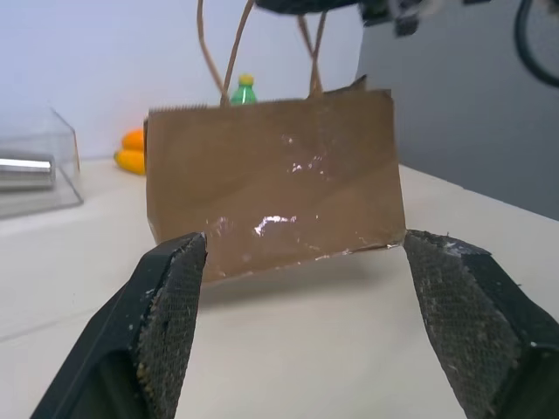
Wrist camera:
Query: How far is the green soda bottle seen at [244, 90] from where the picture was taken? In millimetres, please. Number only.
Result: 634
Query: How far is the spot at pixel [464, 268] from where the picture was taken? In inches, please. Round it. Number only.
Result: 3
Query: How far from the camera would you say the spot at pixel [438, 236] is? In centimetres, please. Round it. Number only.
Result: 9
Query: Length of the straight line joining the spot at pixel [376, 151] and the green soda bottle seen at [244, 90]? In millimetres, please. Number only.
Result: 410
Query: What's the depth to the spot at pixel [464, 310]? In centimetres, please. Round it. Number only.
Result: 7
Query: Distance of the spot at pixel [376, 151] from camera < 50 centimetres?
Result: Yes
